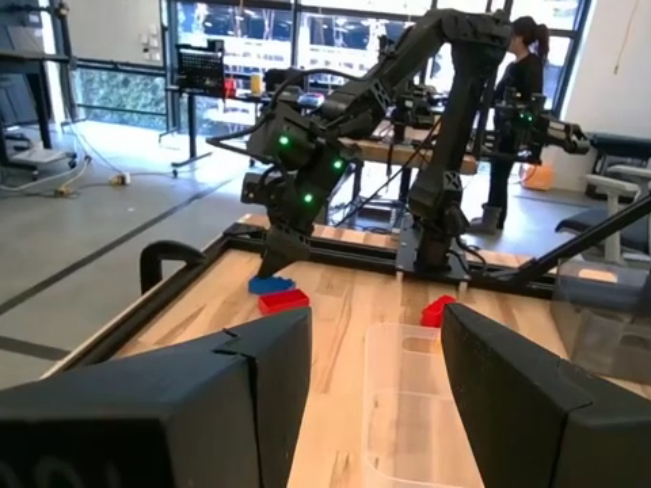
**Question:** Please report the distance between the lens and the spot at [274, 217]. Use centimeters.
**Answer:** 60.1

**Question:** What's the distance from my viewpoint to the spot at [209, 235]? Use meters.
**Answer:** 2.991

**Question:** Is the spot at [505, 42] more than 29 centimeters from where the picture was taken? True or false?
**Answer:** true

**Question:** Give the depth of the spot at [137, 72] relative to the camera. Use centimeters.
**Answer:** 451.5

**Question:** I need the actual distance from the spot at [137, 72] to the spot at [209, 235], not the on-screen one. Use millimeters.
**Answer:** 2541

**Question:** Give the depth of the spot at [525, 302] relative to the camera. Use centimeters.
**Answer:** 71.2

